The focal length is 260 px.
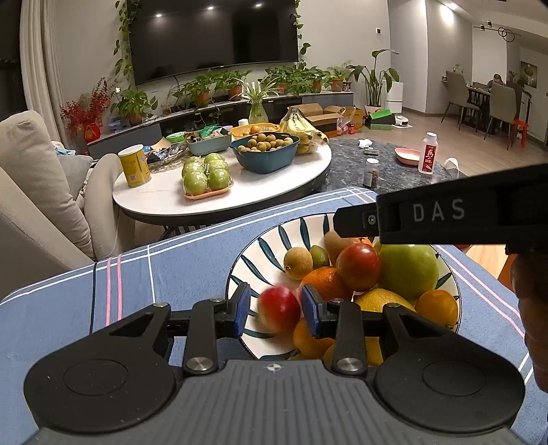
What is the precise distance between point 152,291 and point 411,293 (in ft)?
0.735

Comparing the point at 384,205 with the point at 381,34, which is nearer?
the point at 384,205

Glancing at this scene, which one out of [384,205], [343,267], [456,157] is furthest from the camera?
[456,157]

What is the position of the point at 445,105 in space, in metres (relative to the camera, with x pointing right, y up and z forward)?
(3.068, 2.230, 3.459)

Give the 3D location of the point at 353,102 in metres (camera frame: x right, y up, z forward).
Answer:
(0.949, 1.521, 2.703)

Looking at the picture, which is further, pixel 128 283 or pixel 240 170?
pixel 240 170

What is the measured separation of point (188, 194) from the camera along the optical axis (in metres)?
0.590

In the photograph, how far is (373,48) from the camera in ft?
8.304

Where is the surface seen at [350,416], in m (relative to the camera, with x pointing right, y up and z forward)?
(0.016, -0.040, 0.042)

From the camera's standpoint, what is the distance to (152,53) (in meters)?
1.685

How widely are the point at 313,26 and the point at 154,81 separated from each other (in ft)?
5.771

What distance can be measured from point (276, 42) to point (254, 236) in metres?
2.595

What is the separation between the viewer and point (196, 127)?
2085 millimetres

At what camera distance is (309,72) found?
2.296 m

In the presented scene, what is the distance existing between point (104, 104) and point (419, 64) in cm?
433.5

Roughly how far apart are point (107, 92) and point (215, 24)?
3.794ft

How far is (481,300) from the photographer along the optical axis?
7.05 inches

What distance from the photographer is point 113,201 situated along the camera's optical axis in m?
0.691

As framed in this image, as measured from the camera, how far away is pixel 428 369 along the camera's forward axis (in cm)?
5.2

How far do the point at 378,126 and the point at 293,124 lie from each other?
7.238 ft

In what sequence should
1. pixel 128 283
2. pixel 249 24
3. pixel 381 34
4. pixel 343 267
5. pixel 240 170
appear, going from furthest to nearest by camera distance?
1. pixel 381 34
2. pixel 249 24
3. pixel 240 170
4. pixel 128 283
5. pixel 343 267

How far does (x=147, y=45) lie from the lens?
63.83 inches

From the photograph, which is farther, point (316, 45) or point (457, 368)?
point (316, 45)
